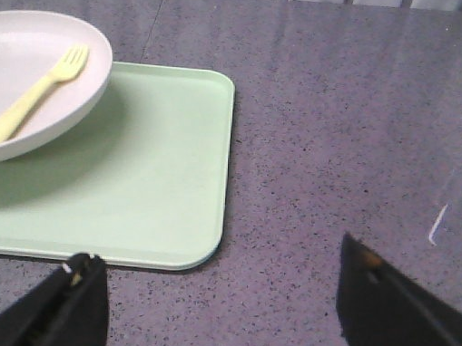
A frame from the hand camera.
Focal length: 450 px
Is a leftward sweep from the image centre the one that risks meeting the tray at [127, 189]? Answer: Yes.
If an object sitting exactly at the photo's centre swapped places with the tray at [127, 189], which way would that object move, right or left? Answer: Left.
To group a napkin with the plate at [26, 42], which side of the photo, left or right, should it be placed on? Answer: Left.
